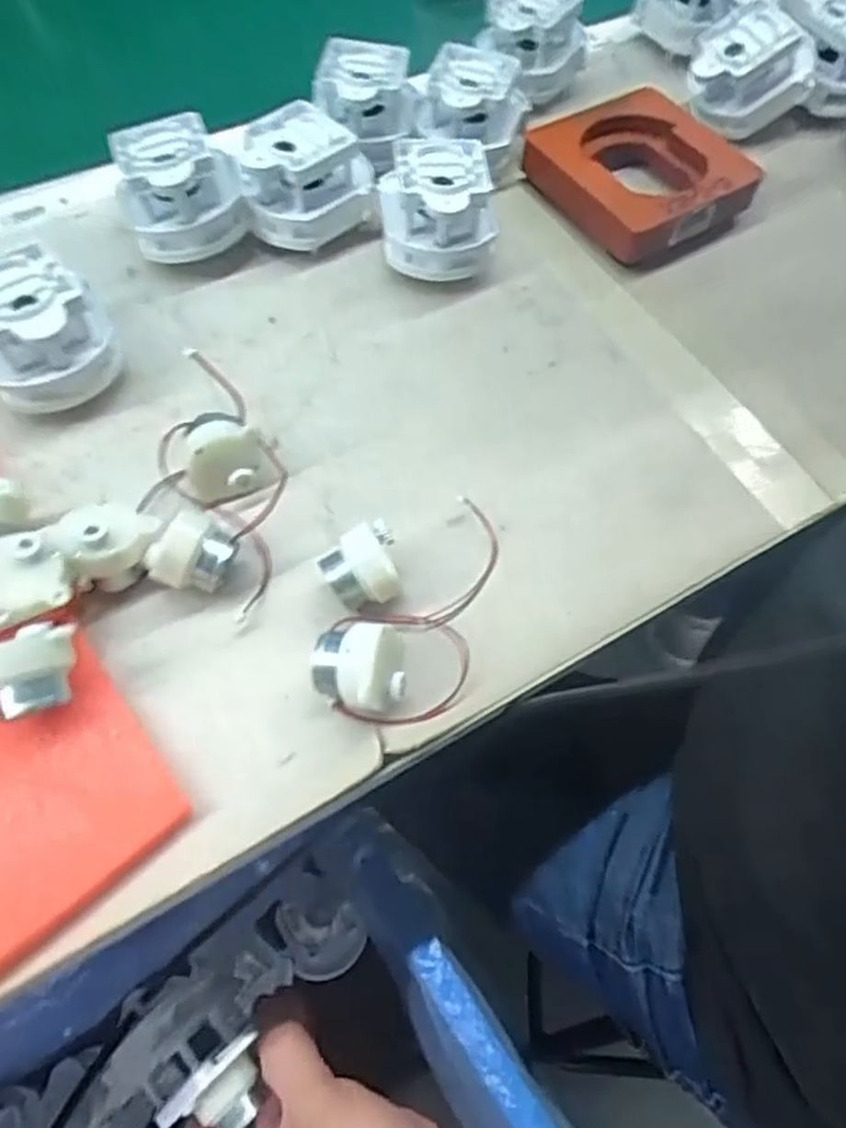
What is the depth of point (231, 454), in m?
0.30
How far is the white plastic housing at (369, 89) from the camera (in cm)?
40.3
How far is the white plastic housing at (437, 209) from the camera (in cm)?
37.9
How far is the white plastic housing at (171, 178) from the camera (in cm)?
36.9
